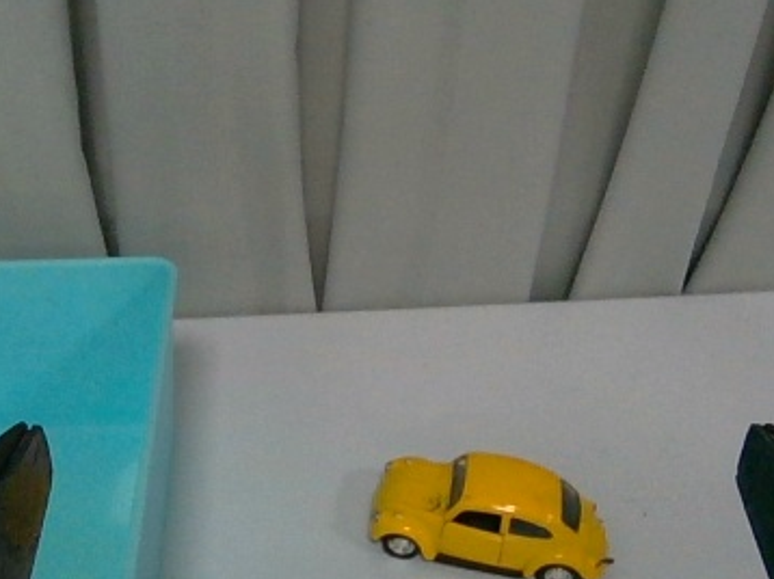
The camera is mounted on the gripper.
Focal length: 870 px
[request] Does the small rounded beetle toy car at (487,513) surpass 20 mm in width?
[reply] Yep
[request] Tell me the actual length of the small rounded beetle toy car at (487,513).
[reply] Roughly 10.3 cm
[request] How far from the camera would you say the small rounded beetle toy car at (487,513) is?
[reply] Roughly 37.3 cm
